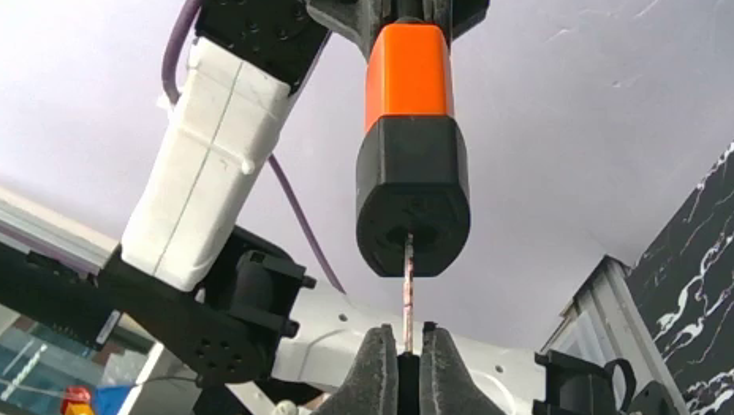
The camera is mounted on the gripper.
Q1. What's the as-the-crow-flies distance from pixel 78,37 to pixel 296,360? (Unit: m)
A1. About 0.459 m apart.

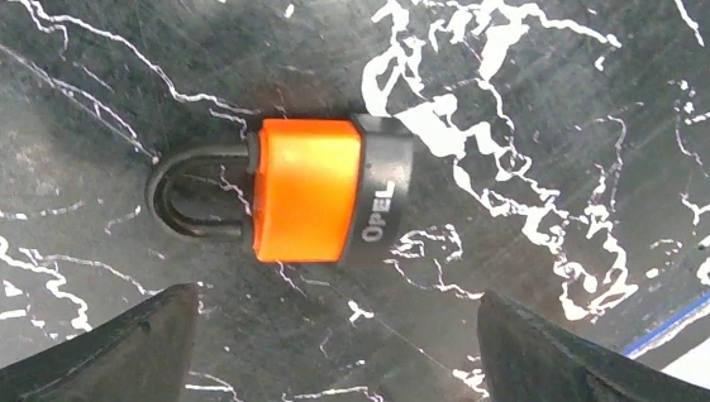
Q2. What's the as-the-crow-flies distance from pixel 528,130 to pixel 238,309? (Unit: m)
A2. About 0.122 m apart.

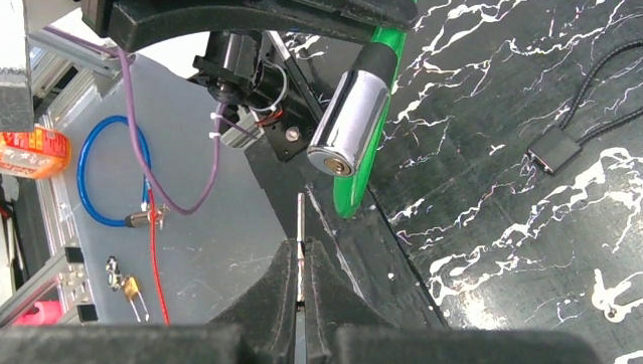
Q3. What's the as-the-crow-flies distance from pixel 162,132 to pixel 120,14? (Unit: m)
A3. About 0.574 m apart.

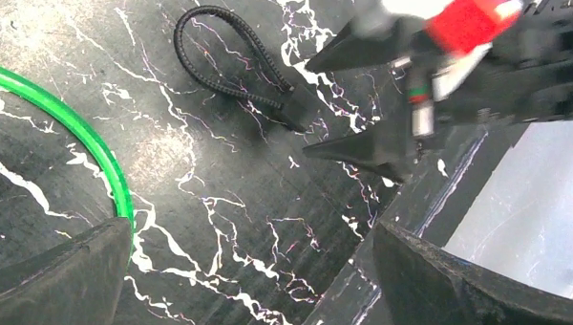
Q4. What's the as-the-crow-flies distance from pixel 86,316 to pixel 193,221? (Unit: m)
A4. About 0.234 m apart.

